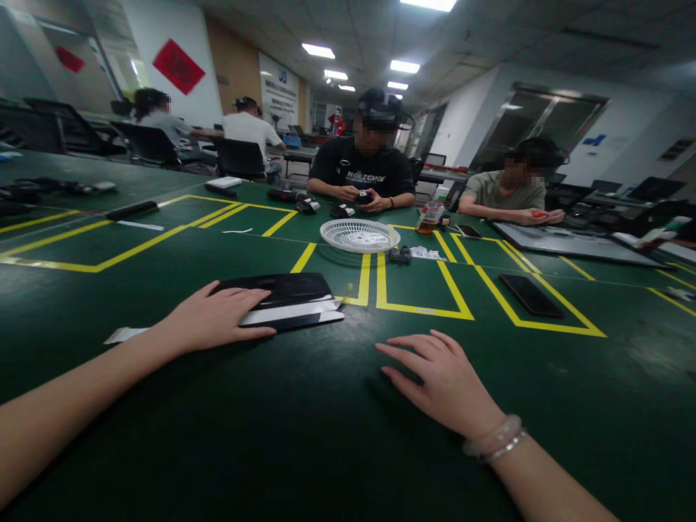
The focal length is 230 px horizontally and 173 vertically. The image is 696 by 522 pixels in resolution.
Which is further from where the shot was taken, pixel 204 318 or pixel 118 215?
pixel 118 215

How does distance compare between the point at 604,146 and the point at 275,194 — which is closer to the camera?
the point at 275,194

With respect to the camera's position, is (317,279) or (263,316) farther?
(317,279)

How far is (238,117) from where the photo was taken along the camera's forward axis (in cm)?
213.7

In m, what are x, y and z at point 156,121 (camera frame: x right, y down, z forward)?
(-1.657, -1.617, 2.133)

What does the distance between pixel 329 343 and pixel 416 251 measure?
1.432ft

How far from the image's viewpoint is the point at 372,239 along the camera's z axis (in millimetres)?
659

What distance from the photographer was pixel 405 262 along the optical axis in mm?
610

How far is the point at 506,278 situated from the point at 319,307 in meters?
0.501

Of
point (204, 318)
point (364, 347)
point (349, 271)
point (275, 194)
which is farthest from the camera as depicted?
point (275, 194)

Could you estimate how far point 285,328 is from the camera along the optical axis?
0.373 metres

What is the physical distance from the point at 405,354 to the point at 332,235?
18.09 inches

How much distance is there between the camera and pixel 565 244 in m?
0.850

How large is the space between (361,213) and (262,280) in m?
0.614

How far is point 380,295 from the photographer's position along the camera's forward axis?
47.3 cm

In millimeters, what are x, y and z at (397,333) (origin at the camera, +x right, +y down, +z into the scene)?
(84, 162, 386)

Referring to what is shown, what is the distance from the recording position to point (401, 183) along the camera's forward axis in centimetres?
115.7

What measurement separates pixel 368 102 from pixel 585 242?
1.138 meters

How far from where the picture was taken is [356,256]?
61.5 cm

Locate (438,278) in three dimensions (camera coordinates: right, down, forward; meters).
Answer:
(0.222, 0.059, 0.558)

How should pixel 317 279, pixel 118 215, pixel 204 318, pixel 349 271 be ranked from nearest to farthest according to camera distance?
1. pixel 204 318
2. pixel 317 279
3. pixel 349 271
4. pixel 118 215

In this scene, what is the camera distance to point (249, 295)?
37.9 cm

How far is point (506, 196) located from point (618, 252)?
0.618 meters
